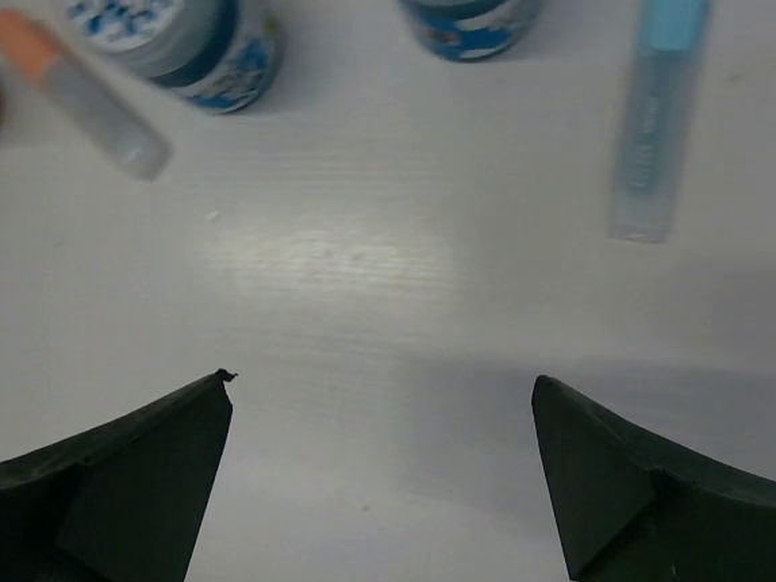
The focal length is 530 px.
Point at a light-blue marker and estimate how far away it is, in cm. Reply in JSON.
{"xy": [672, 39], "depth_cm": 20.5}
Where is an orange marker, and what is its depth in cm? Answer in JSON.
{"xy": [31, 48], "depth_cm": 27.4}
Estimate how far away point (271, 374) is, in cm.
27.0
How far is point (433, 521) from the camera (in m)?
0.254
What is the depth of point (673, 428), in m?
0.226
